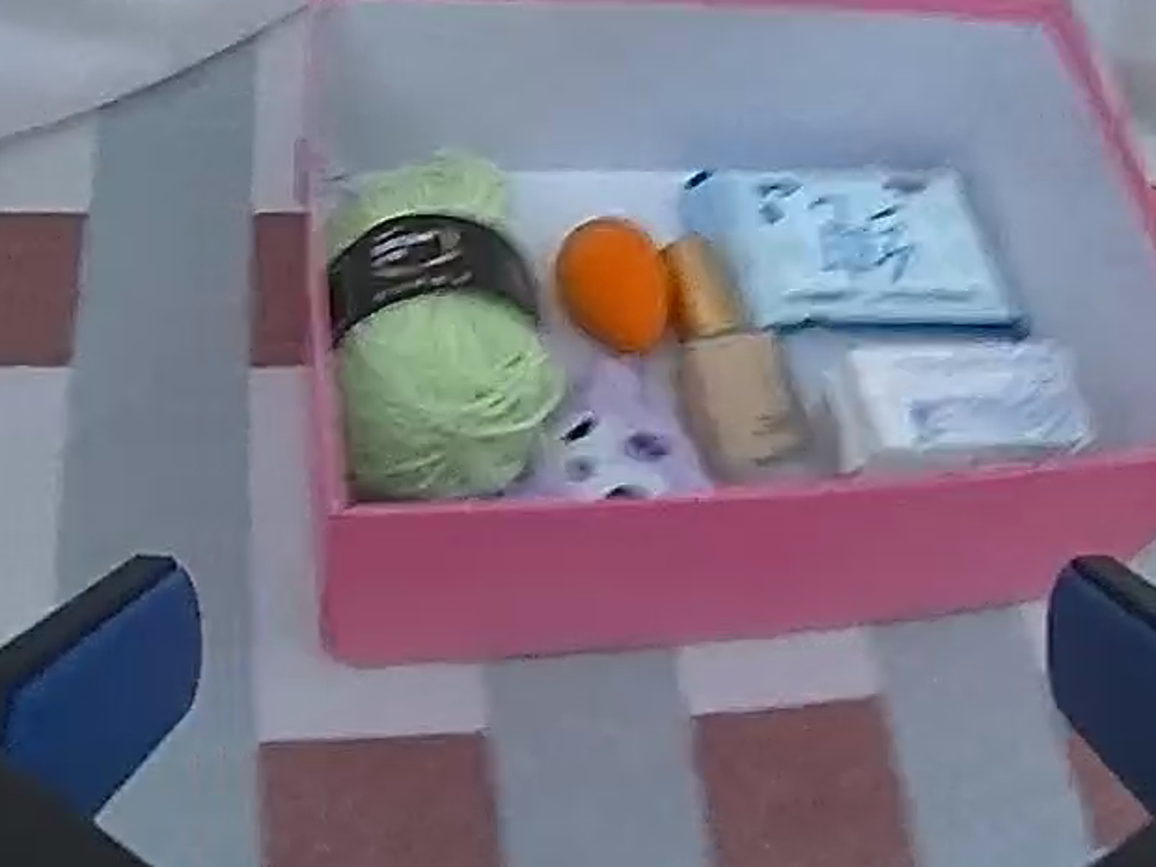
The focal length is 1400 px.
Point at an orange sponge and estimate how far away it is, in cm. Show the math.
Location: (616, 278)
Edges: (601, 219), (628, 355)
Size in pixels = sqrt((628 - 601)**2 + (355 - 219)**2) = 139 px
Physical size ~ 4.9 cm
Depth = focal length * physical size / size in pixels = 1400 * 4.9 / 139 = 49.4 cm
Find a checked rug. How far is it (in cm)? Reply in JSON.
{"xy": [392, 815], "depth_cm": 39.6}
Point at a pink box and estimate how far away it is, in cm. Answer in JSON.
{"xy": [746, 564], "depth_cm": 39.7}
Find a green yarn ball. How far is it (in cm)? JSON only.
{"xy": [433, 330], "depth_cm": 40.4}
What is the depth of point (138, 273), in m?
0.49
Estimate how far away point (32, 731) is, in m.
0.10
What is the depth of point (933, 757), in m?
0.44
